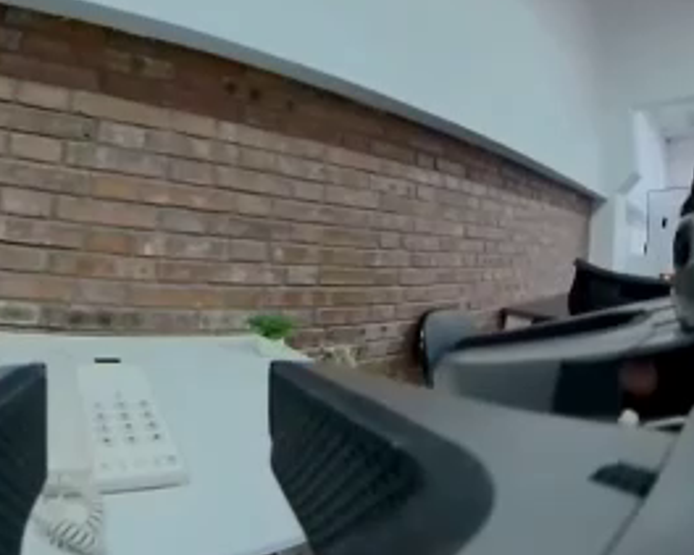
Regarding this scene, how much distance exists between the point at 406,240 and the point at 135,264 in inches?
36.15

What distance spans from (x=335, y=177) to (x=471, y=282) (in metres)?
0.895

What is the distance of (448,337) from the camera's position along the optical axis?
5.040ft

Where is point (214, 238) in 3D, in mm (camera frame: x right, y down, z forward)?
(-301, -86, 902)

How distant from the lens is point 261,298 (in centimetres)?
102.9

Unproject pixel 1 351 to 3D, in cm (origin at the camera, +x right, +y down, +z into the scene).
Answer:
(-55.9, 16.6, 51.5)

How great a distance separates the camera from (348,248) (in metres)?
1.227

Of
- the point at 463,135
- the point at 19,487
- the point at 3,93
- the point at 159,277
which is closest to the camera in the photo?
the point at 19,487

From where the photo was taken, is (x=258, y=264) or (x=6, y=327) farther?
(x=258, y=264)

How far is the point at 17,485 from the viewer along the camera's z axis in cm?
6.8

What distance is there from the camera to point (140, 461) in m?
0.375

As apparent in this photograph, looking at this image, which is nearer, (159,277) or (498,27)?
(159,277)

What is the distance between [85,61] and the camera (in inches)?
23.89

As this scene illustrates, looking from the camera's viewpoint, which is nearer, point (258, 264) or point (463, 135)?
point (258, 264)

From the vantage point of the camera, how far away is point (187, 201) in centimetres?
83.7

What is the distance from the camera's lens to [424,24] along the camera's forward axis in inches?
46.84

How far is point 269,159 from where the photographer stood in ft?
3.219

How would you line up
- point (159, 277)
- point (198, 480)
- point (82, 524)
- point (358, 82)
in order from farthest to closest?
point (358, 82) > point (159, 277) > point (198, 480) > point (82, 524)

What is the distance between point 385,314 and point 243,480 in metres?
0.978

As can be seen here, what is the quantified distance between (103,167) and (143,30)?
30.7 centimetres

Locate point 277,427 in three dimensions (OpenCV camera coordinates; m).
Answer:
(-0.015, 0.038, 0.102)

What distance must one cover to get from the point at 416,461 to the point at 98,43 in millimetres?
907

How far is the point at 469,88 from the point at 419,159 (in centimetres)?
31.0
